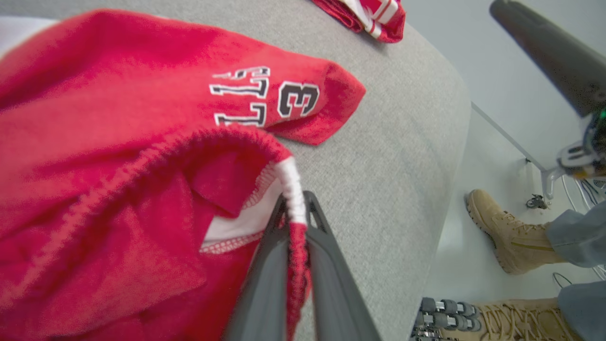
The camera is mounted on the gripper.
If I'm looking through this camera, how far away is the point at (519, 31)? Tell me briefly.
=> About 0.110 metres.
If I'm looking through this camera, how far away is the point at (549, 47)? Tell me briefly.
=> About 0.102 metres.
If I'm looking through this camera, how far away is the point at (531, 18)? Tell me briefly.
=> About 0.105 metres.
